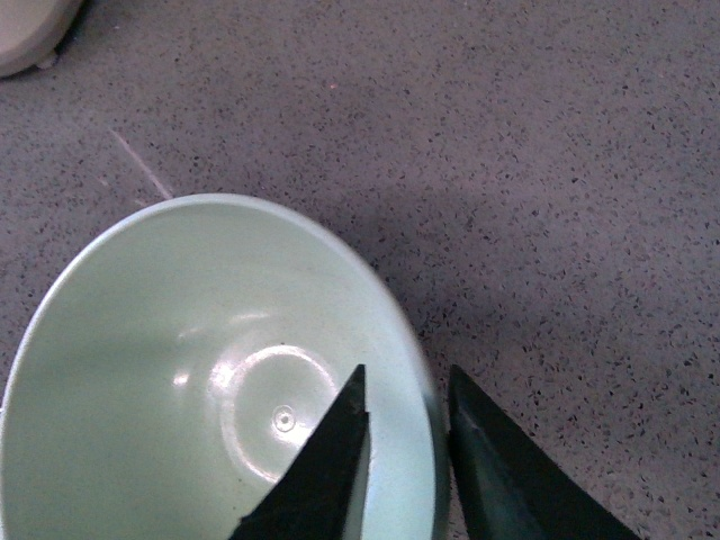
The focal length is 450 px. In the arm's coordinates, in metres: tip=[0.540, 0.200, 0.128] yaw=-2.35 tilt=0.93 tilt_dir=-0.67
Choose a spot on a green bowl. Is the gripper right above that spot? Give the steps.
Green bowl: pixel (196, 342)
Going straight down, the gripper lands at: (395, 375)
Gap right in the picture ≈ -0.074 m
Gap up in the picture ≈ 0.021 m
Picture right, in the arm's axes = (cos(yaw), sin(yaw)) = (cos(-2.35), sin(-2.35)) = (-0.703, -0.711)
Picture up, in the arm's axes = (-sin(yaw), cos(yaw)) = (0.711, -0.703)
Move = gap right · picture right + gap up · picture up = -0.074 · (-0.703, -0.711) + 0.021 · (0.711, -0.703) = (0.067, 0.038) m
Goal = tip + move = (0.540, 0.200) + (0.067, 0.038) = (0.607, 0.238) m
Distance to move = √(0.067² + 0.038²) = 0.077 m
Lined up (within 0.02 m)? 0.077 ≥ 0.02, so no
